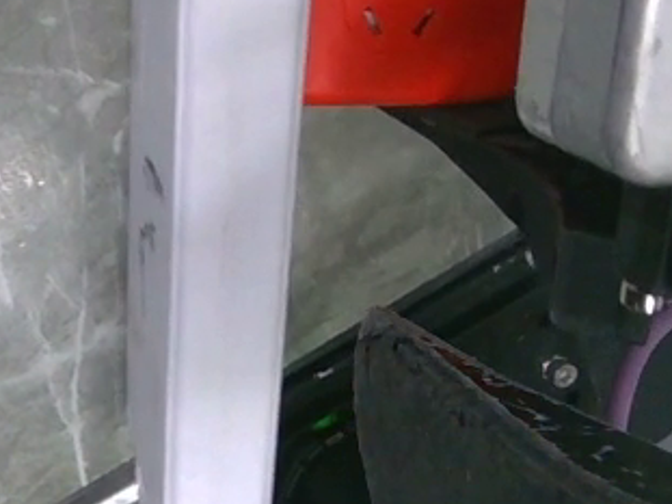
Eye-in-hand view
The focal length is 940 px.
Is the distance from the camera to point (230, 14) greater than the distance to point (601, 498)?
yes
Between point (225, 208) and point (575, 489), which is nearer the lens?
point (575, 489)
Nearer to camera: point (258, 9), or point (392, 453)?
point (392, 453)
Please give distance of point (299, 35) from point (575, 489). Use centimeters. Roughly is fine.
15 centimeters
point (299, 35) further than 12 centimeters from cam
yes
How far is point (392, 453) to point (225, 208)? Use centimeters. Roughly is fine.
10 centimeters
